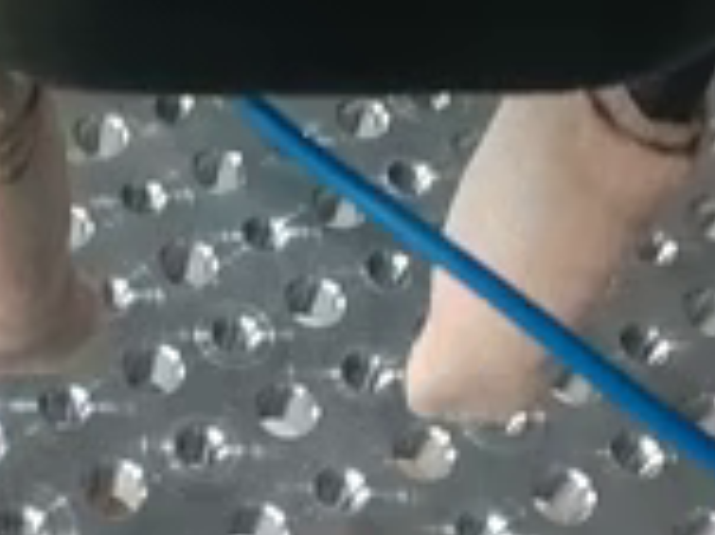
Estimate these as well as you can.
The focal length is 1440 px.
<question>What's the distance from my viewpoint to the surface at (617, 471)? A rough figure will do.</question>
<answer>21 centimetres.</answer>
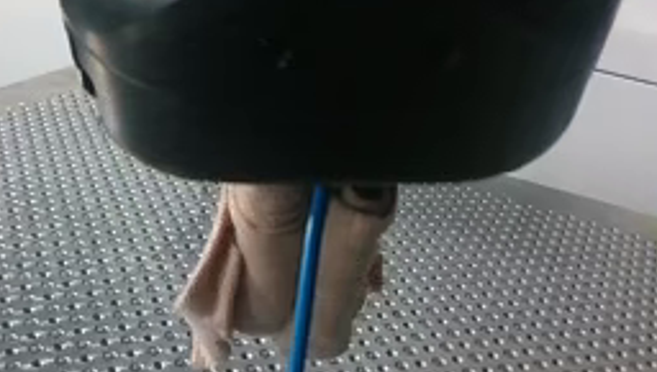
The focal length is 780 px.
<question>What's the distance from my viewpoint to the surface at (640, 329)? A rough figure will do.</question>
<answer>60 centimetres.</answer>
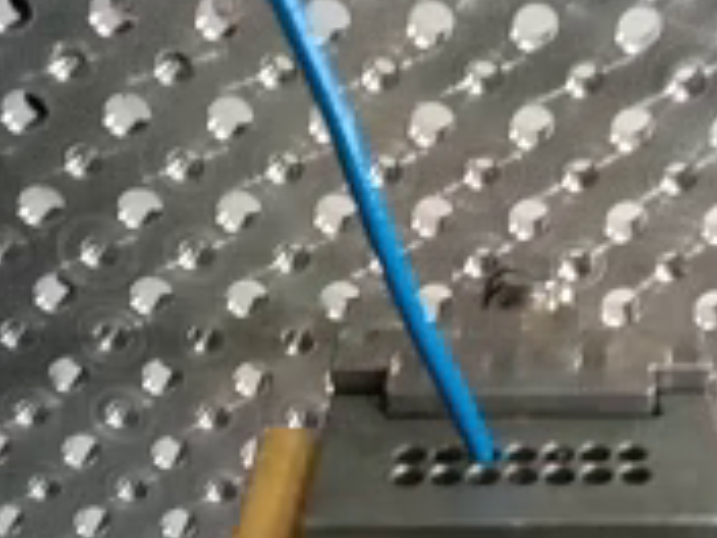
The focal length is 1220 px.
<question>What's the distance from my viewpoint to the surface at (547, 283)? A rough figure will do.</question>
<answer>25 centimetres.</answer>
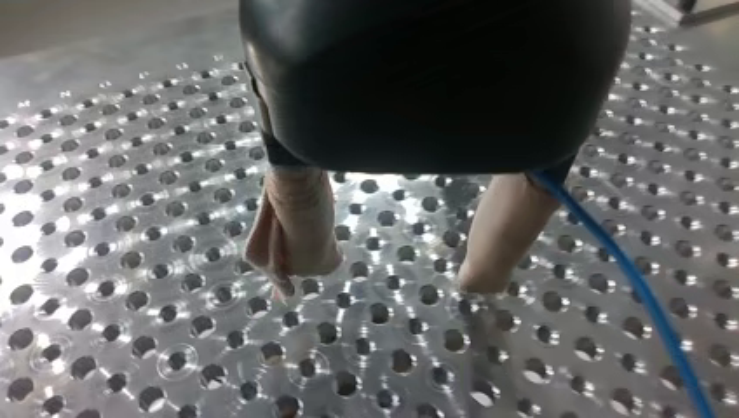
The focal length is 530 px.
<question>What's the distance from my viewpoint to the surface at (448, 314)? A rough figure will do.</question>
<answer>19 centimetres.</answer>
